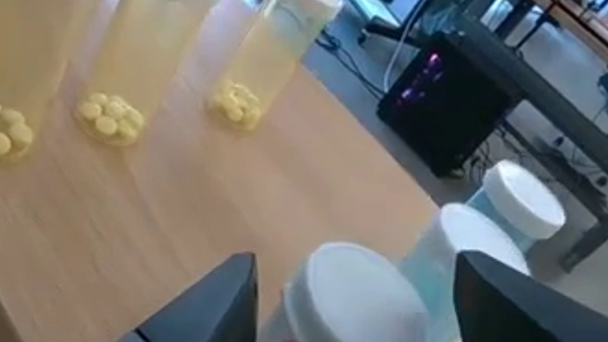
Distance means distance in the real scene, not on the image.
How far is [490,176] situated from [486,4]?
278.3 centimetres

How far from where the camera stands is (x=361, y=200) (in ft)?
0.83

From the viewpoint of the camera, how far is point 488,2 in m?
2.73

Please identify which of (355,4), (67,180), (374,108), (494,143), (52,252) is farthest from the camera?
(355,4)

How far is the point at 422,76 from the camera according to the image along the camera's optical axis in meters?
2.67

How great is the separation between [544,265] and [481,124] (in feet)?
2.09

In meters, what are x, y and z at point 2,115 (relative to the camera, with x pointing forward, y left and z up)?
(0.161, 0.081, 0.015)

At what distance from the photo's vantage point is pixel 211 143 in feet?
0.73

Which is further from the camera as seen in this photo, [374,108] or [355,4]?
[355,4]

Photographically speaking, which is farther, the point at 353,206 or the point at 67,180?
the point at 353,206

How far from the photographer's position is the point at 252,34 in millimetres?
222

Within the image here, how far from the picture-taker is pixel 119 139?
19.2 cm

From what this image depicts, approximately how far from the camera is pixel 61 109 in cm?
19.1

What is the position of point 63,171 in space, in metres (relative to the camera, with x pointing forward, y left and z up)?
(0.172, 0.069, 0.000)

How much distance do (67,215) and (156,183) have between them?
0.115 ft

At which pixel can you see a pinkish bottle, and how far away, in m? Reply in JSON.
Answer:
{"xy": [337, 339], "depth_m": 0.094}

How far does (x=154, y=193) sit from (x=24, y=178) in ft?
0.13

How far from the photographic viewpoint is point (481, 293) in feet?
0.30
